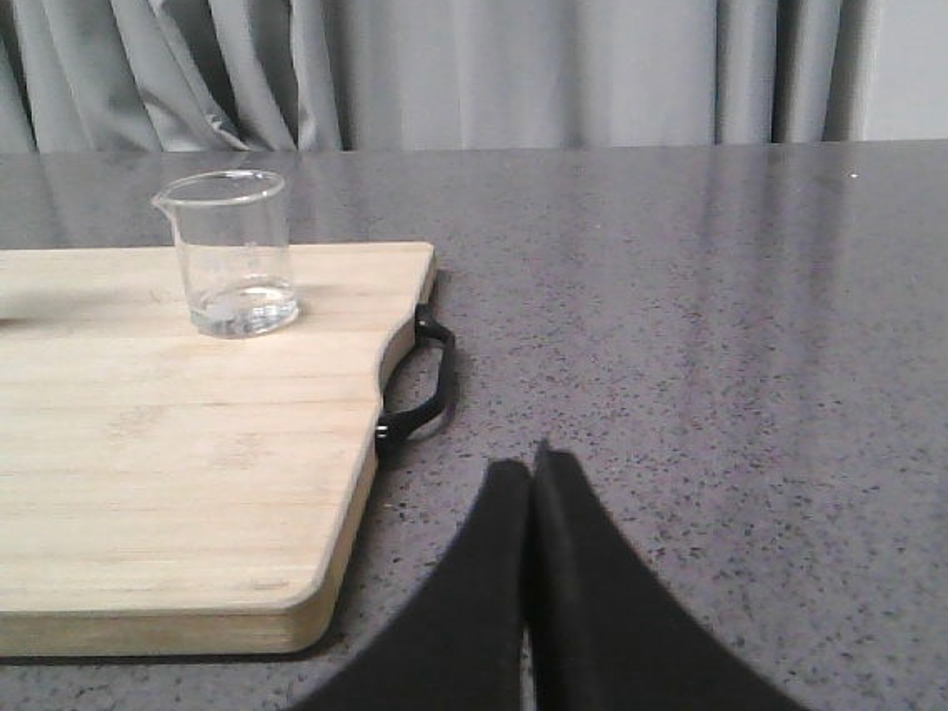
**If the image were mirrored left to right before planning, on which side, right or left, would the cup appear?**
right

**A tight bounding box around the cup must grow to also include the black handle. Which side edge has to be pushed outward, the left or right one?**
right

